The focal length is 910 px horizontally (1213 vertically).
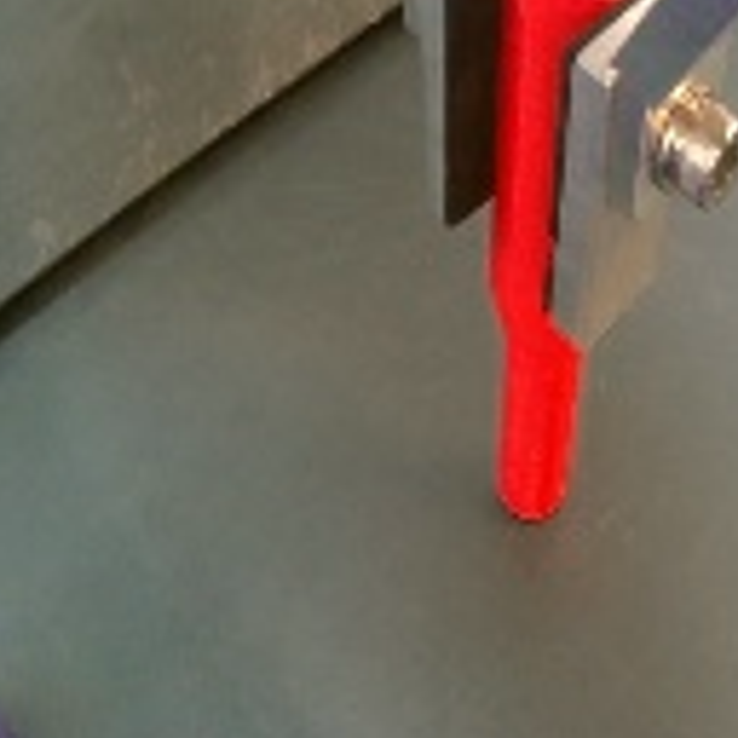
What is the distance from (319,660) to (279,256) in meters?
0.09

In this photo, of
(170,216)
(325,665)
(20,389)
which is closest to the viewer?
(325,665)

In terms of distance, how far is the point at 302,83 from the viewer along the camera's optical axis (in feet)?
0.94

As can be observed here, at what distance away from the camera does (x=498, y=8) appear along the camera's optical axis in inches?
5.70

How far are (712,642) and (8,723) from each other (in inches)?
5.62

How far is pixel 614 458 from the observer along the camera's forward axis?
19.9cm

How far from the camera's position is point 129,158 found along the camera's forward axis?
0.26m

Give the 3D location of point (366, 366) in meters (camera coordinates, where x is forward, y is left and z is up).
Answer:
(0.225, 0.000, 0.000)

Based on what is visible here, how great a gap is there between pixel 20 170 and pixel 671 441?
17.2 centimetres

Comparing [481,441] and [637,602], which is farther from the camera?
[481,441]

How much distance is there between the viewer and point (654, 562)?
0.606 feet

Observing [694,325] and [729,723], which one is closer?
[729,723]

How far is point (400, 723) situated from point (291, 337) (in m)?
0.09

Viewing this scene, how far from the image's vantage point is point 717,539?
0.607 feet

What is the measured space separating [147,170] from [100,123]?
1.4cm

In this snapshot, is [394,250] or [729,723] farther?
[394,250]

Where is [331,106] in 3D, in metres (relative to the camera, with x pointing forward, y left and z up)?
(0.279, 0.011, 0.059)

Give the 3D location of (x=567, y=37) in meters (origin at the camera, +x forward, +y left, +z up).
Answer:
(0.131, -0.029, 0.036)

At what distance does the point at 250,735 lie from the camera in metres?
0.18

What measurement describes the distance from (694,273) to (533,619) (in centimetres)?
8.6

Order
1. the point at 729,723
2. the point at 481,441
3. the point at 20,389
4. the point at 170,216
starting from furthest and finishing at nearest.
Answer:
the point at 170,216, the point at 20,389, the point at 481,441, the point at 729,723

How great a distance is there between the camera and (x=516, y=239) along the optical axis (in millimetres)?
160

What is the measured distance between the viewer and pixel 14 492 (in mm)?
220
